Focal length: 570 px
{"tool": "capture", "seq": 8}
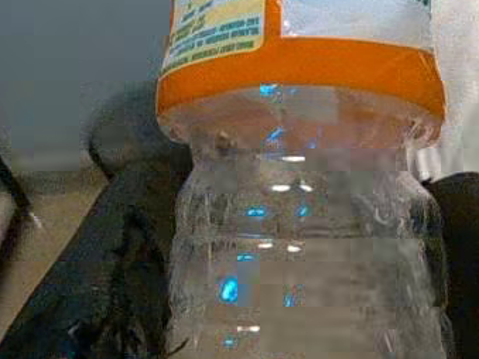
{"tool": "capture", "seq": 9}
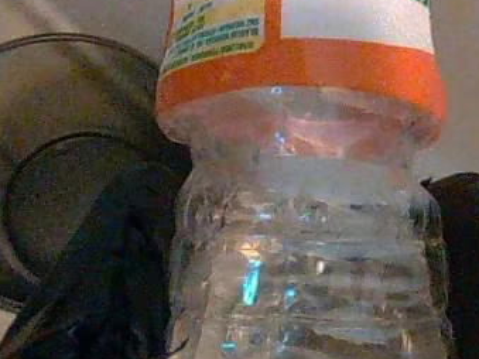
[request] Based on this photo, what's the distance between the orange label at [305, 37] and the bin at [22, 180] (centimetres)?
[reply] Looks like 65.9 cm.
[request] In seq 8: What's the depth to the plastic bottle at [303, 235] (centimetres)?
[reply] It's 7.9 cm away.
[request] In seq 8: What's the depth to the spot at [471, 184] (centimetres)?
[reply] That's 8.5 cm.
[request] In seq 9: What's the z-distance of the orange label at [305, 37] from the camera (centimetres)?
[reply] It's roughly 7.3 cm from the lens.
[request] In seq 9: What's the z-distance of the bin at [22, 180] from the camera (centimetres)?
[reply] About 67.7 cm from the camera.
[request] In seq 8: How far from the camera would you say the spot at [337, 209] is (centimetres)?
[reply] About 7.9 cm from the camera.
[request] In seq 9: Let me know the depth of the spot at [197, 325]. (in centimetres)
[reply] Somewhere near 7.9 cm.
